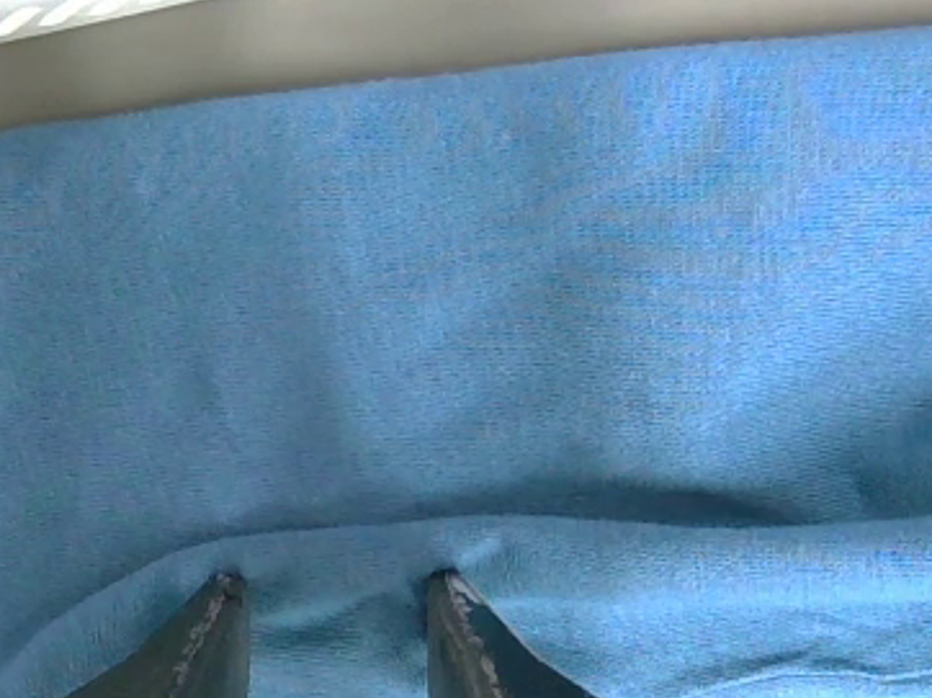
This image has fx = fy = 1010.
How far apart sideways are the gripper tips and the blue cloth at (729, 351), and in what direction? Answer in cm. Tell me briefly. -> Just about 5 cm to the right.
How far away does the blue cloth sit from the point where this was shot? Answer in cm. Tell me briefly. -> 13 cm.
